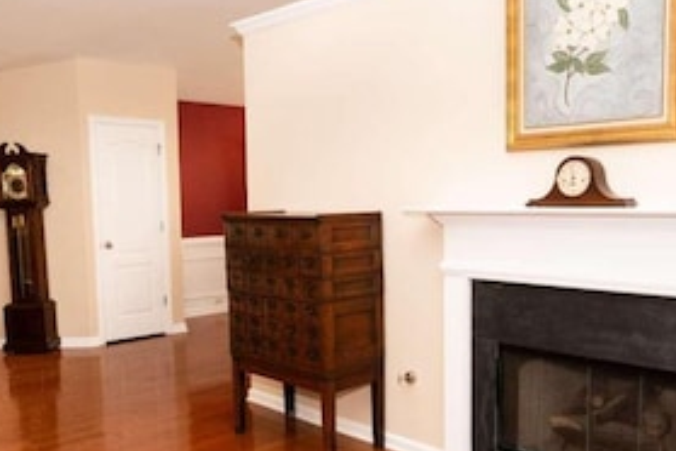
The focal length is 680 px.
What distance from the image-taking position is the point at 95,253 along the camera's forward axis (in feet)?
21.3

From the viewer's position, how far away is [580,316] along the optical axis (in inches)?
104

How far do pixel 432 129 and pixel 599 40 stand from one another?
3.09 ft

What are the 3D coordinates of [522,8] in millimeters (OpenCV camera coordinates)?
(754, -872, 2754)

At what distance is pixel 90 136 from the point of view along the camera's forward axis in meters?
6.39

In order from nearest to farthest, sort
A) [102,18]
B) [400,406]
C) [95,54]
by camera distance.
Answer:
[400,406], [102,18], [95,54]

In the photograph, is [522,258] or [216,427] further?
[216,427]

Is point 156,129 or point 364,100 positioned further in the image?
point 156,129

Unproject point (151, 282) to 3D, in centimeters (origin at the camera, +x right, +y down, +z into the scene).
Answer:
(-182, 58, 691)

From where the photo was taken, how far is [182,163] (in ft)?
26.2

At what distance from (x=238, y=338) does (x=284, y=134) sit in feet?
4.04

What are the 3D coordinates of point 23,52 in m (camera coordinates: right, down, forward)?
(-2.63, -1.45, 6.08)

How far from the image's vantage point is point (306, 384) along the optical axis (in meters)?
3.44

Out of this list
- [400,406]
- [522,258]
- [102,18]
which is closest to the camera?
[522,258]

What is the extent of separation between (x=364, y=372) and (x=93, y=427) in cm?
175

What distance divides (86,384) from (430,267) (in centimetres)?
309

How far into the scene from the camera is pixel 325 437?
3.37 m

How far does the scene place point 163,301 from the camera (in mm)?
7011

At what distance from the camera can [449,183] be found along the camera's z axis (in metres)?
3.18

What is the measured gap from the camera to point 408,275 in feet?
11.4

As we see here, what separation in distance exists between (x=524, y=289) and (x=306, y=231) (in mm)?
1092

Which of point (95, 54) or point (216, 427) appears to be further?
point (95, 54)

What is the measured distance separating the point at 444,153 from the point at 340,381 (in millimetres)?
1236
